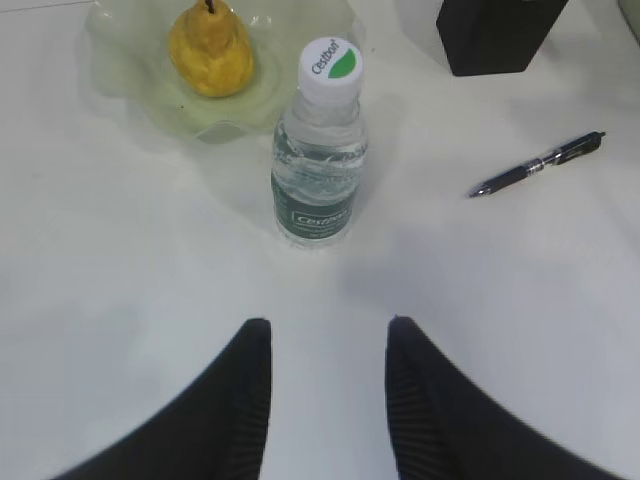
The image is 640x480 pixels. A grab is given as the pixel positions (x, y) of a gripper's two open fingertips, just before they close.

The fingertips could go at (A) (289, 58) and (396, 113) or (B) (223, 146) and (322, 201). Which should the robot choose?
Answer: A

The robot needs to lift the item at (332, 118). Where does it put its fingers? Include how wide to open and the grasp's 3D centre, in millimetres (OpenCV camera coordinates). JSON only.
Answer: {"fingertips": [[270, 107], [378, 119]], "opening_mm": 58, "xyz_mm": [2, -59, 263]}

